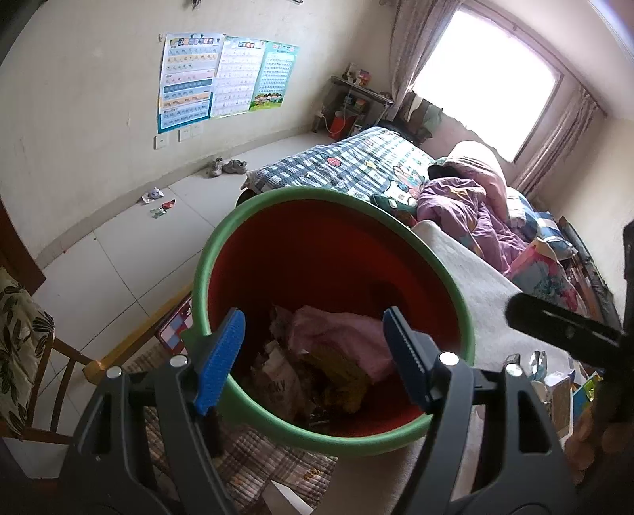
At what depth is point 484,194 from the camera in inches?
46.78

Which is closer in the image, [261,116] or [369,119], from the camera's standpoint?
[261,116]

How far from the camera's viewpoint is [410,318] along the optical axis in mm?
260

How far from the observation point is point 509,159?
1981 millimetres

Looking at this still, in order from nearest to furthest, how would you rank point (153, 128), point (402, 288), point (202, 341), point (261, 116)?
point (202, 341) → point (402, 288) → point (153, 128) → point (261, 116)

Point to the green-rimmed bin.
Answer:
[334,316]

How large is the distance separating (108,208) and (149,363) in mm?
1104

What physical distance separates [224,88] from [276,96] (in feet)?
1.98

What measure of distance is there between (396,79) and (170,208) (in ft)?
8.34

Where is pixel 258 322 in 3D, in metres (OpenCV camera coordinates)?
(-0.078, 0.102, 0.323)

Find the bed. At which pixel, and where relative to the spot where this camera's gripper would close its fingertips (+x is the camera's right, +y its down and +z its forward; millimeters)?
(356,162), offset (226, -508, 1130)

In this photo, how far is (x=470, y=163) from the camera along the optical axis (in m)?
1.39

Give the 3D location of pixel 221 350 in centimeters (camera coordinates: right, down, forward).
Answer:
(-3.6, 3.9, 8.4)

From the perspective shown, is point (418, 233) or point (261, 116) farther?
point (261, 116)

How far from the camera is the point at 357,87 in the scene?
2.21 meters

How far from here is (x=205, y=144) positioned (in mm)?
1438

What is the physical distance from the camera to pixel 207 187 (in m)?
1.45

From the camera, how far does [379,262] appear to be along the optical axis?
0.28 meters

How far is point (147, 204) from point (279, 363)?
4.614ft
